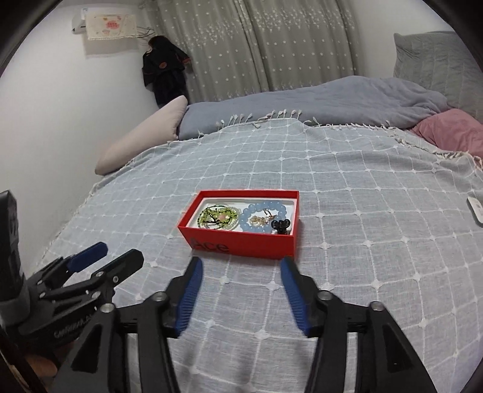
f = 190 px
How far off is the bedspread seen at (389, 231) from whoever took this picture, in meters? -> 0.235 meters
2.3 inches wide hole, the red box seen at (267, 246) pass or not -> no
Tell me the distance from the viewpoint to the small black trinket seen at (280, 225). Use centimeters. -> 24.3 centimeters
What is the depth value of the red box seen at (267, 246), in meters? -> 0.247 meters
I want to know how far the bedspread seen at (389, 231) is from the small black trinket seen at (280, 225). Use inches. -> 7.6 inches
